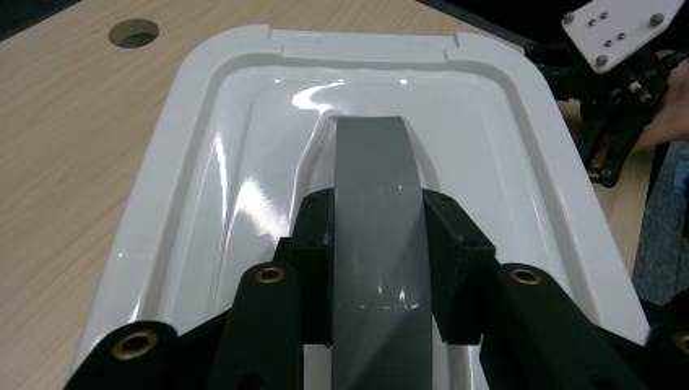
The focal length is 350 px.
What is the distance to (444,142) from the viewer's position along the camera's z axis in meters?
0.147

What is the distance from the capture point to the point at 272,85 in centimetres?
16.4

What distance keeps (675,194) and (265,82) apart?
58.43 inches

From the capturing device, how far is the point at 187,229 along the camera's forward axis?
0.115m

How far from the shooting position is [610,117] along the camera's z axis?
263mm

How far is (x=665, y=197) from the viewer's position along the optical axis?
1.127 m

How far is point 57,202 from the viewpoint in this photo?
0.268m

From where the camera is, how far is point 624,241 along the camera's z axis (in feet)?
0.965

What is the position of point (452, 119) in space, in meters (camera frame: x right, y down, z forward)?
(0.049, -0.033, 0.155)

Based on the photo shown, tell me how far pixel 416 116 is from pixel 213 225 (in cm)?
9.7

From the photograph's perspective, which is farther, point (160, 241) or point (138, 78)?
point (138, 78)

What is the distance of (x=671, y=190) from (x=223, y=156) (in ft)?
4.946

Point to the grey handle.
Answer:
[374,220]

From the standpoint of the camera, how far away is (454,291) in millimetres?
73

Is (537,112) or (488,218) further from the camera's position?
(537,112)

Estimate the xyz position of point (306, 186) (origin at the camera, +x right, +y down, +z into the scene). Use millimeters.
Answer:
(-13, -3, 130)

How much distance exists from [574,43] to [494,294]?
25.8 cm

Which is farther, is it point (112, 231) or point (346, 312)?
point (112, 231)
